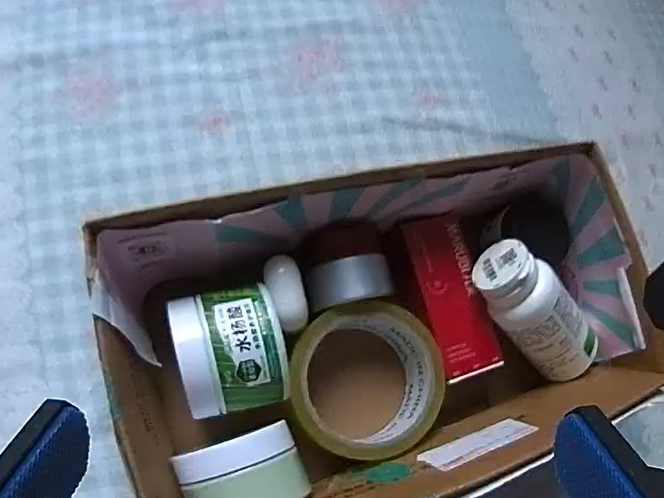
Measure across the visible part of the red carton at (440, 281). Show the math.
Physical size ≈ 10.7 cm
Opposite edges: (420, 219), (472, 377)
Apparent size = sqrt((472 - 420)^2 + (377 - 219)^2) = 166 px
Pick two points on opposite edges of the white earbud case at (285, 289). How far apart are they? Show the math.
Physical size ≈ 4.5 cm
Opposite edges: (274, 255), (299, 330)
Apparent size = sqrt((299 - 274)^2 + (330 - 255)^2) = 79 px
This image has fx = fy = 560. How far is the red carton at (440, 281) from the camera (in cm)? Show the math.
Depth = focal length * physical size / apparent size = 560 * 10.7 / 166 = 36.1 cm
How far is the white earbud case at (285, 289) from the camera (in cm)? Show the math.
Depth = focal length * physical size / apparent size = 560 * 4.5 / 79 = 31.9 cm
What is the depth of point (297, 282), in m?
0.315
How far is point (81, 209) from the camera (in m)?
0.350
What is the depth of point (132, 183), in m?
0.363
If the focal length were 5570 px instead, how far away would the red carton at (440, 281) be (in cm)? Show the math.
Depth = focal length * physical size / apparent size = 5570 * 10.7 / 166 = 359.0 cm
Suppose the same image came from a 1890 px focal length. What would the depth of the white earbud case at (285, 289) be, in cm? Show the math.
Depth = focal length * physical size / apparent size = 1890 * 4.5 / 79 = 107.7 cm
